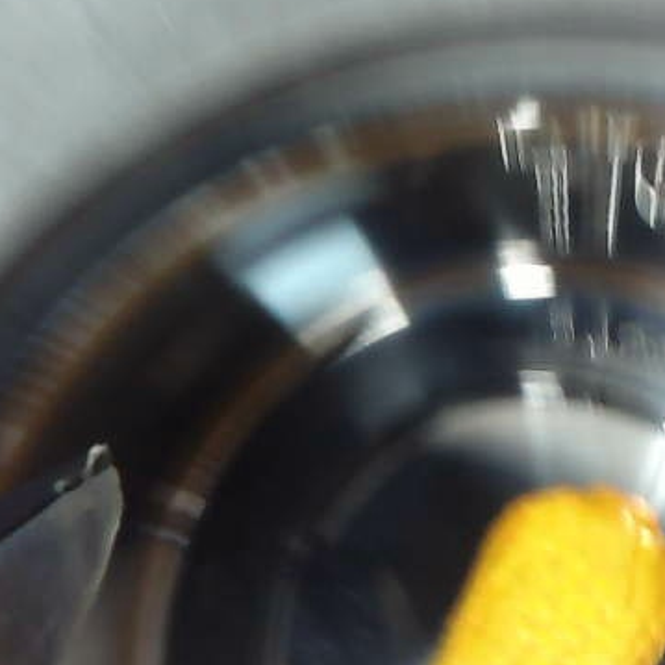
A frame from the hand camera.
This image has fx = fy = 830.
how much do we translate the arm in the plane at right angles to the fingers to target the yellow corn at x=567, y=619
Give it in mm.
right by 30 mm; down by 42 mm
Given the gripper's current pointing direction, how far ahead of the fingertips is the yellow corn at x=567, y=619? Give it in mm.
about 14 mm
